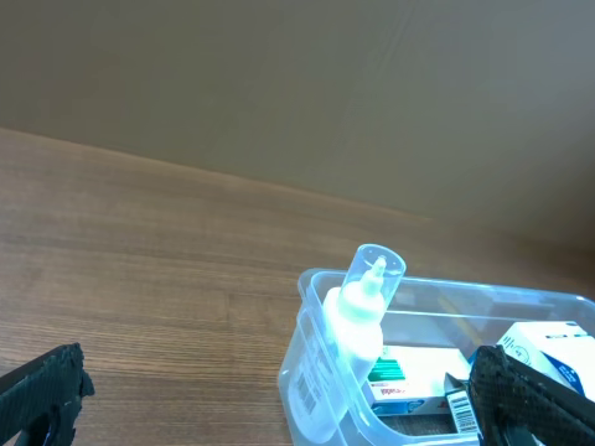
The point at (154,205) is at a depth of 47.7 centimeters.
The camera depth at the point at (558,51) is 61.6 centimeters.
Of the point at (513,192) and the point at (362,364), the lower depth value goes to the point at (362,364).
